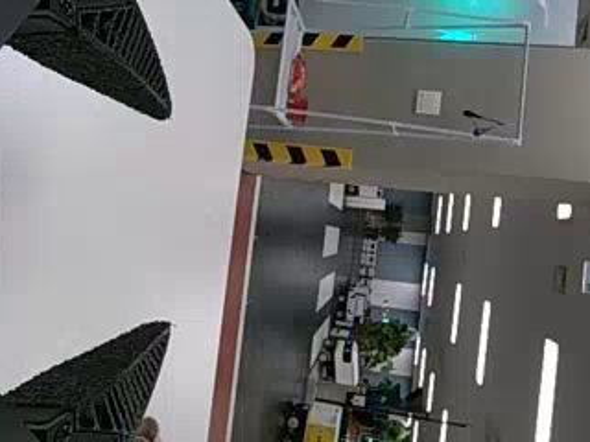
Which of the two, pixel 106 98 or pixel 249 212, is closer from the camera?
pixel 106 98

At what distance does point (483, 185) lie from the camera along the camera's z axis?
220.3cm

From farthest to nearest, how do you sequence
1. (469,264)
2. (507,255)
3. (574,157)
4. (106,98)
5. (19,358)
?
(469,264) > (507,255) > (574,157) > (106,98) > (19,358)

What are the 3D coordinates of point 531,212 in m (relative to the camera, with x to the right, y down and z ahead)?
(2.791, -0.098, 4.455)

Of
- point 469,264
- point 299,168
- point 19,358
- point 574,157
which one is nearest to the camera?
point 19,358

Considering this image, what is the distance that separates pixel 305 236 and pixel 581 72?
3.72m

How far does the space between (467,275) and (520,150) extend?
6.27m

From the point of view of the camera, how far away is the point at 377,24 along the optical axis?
2046mm

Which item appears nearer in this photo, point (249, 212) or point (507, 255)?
point (249, 212)

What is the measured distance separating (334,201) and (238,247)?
4.61 meters

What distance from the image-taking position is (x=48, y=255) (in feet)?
0.92

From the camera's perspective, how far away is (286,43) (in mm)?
1844

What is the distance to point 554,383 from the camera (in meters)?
3.42

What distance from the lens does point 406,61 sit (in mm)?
2039

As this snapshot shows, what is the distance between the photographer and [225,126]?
514 mm

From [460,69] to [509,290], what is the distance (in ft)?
12.96

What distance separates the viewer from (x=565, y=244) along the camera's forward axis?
11.540 feet

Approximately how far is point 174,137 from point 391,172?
6.201 ft

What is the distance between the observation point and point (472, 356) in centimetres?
639.2

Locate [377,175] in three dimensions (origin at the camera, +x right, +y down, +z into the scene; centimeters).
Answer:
(49.3, -27.0, 235.2)

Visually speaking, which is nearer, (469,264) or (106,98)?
(106,98)

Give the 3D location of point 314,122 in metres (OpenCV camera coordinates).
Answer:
(0.107, -0.519, 2.099)

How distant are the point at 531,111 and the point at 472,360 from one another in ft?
18.43
